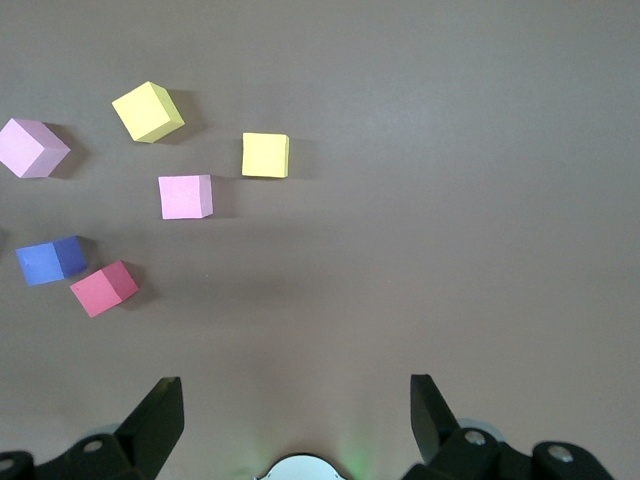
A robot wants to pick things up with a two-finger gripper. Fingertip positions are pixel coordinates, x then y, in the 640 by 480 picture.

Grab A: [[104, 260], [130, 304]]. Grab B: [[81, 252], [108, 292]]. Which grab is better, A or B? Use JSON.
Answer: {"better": "A", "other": "finger_hits_object"}

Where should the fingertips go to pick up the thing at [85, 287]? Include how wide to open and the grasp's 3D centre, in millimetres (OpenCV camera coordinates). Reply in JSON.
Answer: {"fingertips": [[94, 262], [122, 311]], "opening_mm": 90, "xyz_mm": [-345, 74, 620]}

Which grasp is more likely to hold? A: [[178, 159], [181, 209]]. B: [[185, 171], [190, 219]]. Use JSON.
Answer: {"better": "B", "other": "finger_hits_object"}

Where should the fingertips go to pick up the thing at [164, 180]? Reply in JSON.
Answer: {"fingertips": [[186, 167], [192, 222]]}

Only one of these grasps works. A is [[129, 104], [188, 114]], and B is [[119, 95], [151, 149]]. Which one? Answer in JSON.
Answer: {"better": "B", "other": "finger_hits_object"}

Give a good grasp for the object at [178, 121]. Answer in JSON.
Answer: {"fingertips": [[141, 82], [175, 136]]}

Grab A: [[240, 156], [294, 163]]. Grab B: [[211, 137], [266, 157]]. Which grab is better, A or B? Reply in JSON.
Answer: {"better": "A", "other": "finger_hits_object"}

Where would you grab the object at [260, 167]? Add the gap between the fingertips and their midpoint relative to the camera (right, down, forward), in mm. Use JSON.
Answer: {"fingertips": [[241, 153], [293, 157]], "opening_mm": 79, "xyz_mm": [-83, -129, 581]}

